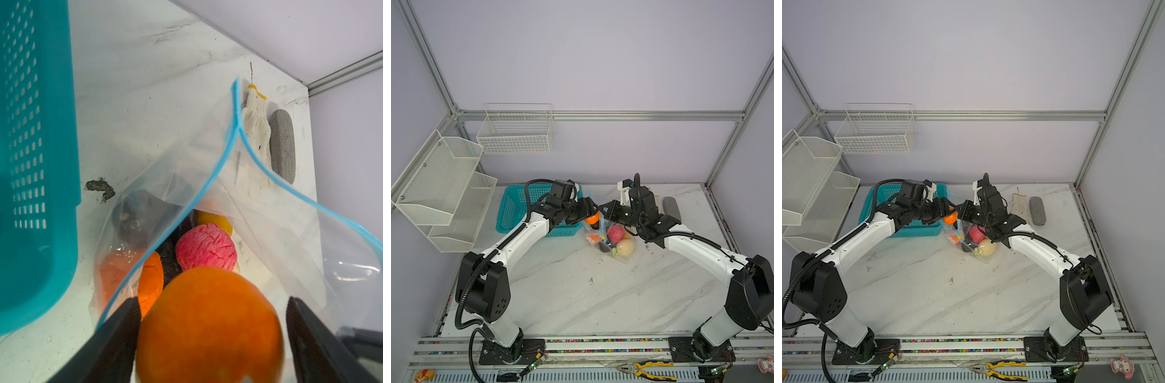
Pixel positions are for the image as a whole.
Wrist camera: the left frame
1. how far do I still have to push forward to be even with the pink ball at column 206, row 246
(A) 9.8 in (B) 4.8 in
B
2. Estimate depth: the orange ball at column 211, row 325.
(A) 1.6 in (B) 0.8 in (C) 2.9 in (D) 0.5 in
C
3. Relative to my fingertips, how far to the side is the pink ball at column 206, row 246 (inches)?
Left by 0.3 in.
